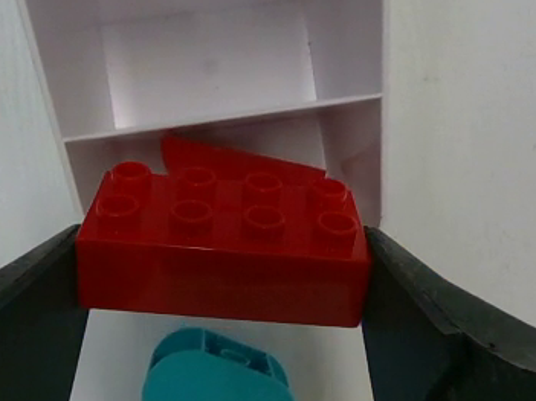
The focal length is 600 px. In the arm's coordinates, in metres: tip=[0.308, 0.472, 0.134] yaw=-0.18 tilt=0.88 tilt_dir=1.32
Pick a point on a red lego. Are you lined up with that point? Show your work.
Red lego: at (191, 243)
Where the gripper would land, going straight down: (223, 240)
Error right in the image ≈ -0.007 m
Error up in the image ≈ 0.002 m
Image right, in the arm's axes = (cos(yaw), sin(yaw)) = (cos(-0.18), sin(-0.18)) = (0.984, -0.179)
Image up, in the arm's axes = (-sin(yaw), cos(yaw)) = (0.179, 0.984)
Move = error right × image right + error up × image up = -0.007 × (0.984, -0.179) + 0.002 × (0.179, 0.984) = (-0.007, 0.003) m
Target = tip + move = (0.308, 0.472) + (-0.007, 0.003) = (0.301, 0.475) m
Distance to move = √((-0.007)² + 0.003²) = 0.008 m
Lined up (within 0.02 m)? 0.008 < 0.02, so yes
